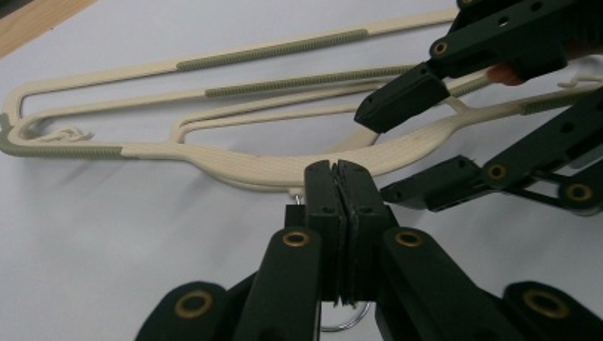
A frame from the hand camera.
Depth of the surface at 418,255 from the viewer (inches)? About 2.6 inches.
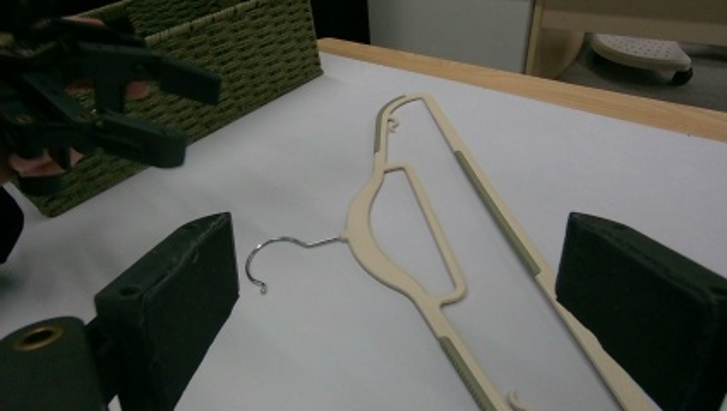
Depth of the white desk at 259,180 from the viewer (inches)? About 14.5 inches.
